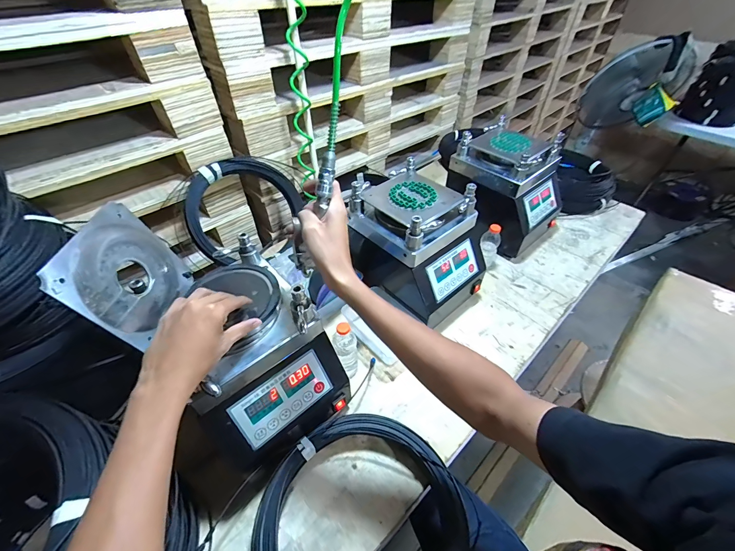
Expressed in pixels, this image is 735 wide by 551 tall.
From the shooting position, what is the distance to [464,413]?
1.290ft

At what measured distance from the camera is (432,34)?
1127 millimetres

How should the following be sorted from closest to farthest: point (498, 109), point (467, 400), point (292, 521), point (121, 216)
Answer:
point (467, 400) → point (121, 216) → point (292, 521) → point (498, 109)

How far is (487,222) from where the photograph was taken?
1004 millimetres

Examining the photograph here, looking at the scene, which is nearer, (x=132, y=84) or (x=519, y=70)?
(x=132, y=84)

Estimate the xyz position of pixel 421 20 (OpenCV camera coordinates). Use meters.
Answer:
(0.199, -0.939, 1.166)

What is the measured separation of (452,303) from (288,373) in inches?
17.71

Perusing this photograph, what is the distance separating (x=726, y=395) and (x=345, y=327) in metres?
1.004

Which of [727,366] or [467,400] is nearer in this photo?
[467,400]

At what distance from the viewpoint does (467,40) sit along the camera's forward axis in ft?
3.997

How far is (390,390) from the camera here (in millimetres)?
664

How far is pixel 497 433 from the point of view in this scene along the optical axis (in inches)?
14.71

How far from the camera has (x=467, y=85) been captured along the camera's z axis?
1370mm

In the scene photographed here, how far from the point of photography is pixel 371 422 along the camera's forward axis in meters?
0.573

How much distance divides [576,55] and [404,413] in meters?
2.534

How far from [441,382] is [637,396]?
2.418 ft

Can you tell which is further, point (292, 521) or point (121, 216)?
point (292, 521)

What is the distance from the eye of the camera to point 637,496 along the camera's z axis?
22.8 cm

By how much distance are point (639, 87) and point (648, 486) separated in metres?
1.769

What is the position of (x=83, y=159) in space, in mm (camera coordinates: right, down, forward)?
(-620, -253, 692)

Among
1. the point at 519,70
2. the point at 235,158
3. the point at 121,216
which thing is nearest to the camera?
the point at 121,216

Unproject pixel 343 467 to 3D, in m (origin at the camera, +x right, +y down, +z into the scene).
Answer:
(-0.042, 0.343, 0.566)

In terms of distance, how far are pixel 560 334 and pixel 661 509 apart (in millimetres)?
1549
